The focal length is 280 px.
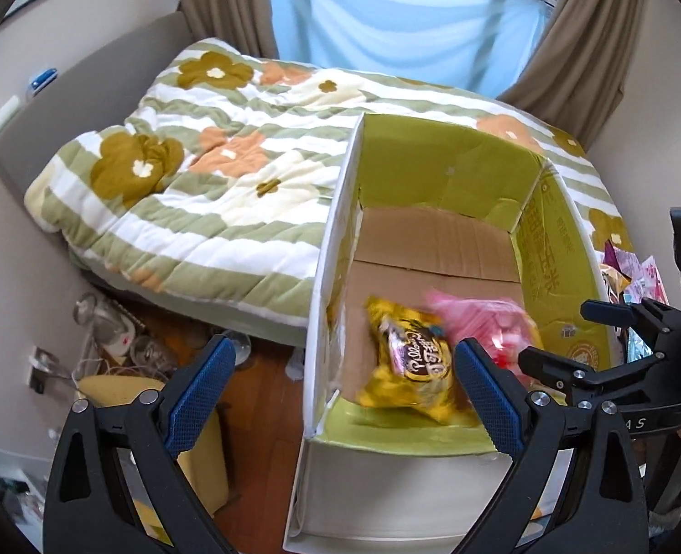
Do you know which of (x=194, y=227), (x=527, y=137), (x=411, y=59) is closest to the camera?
(x=194, y=227)

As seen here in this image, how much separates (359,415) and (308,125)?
0.865m

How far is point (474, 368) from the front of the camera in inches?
3.80

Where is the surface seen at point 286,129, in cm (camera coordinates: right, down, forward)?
(-17.9, -47.8, 80.6)

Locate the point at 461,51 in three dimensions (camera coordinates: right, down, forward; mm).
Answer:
(593, -1096, 938)

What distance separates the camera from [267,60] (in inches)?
38.73

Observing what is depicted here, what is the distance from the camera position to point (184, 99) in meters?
0.711

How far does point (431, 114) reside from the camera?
0.892 metres

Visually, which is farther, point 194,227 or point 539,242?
point 194,227

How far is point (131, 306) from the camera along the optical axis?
1.063 meters

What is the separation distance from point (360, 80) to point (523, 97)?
0.884m

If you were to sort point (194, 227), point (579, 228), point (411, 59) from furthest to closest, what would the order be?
point (411, 59), point (194, 227), point (579, 228)

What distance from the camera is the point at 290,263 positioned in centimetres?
54.1

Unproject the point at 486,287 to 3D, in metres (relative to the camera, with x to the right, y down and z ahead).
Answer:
(0.187, 0.015, 0.323)

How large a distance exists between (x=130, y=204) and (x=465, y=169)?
79.4 cm

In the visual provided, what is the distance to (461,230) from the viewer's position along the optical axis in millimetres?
364

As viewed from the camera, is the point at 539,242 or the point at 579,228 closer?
the point at 579,228

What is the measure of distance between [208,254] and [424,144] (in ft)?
1.562

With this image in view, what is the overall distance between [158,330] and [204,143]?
840mm

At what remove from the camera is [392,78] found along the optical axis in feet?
3.213

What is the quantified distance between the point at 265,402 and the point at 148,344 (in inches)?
21.42

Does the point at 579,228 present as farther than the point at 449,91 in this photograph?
No

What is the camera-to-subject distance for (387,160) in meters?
0.321
